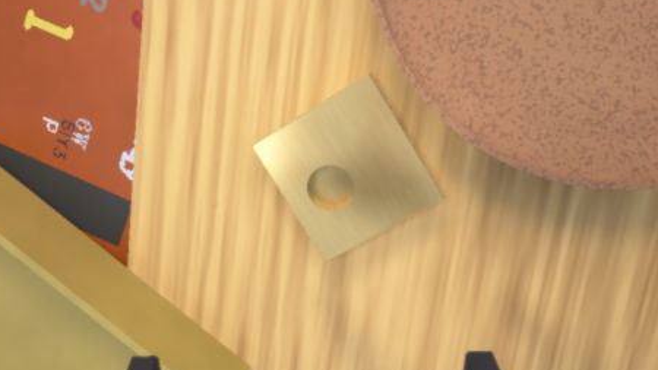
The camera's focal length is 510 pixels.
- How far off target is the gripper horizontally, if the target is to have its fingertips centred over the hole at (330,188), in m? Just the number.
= 0.020
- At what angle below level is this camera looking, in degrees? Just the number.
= 75
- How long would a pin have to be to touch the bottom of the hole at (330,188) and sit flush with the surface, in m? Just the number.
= 0.009
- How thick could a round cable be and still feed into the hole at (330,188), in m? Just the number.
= 0.021
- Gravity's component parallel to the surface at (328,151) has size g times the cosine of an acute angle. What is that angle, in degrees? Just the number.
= 90
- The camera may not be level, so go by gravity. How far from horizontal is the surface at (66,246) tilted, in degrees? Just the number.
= 90
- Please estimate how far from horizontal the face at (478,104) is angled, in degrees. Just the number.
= 20
